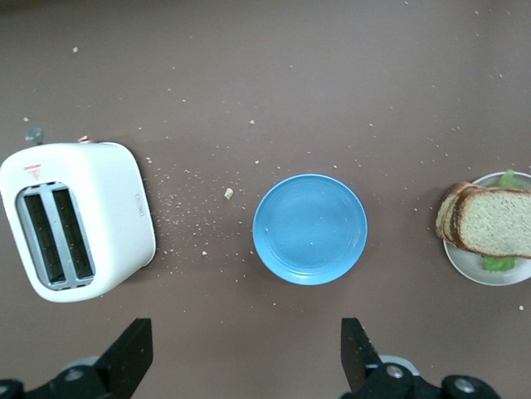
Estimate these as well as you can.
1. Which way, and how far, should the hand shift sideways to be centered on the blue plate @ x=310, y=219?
8.5 cm right
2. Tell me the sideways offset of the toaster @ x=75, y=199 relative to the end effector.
24.7 cm left
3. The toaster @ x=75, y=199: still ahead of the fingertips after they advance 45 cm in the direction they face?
no
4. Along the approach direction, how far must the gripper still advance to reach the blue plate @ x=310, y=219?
40.9 cm
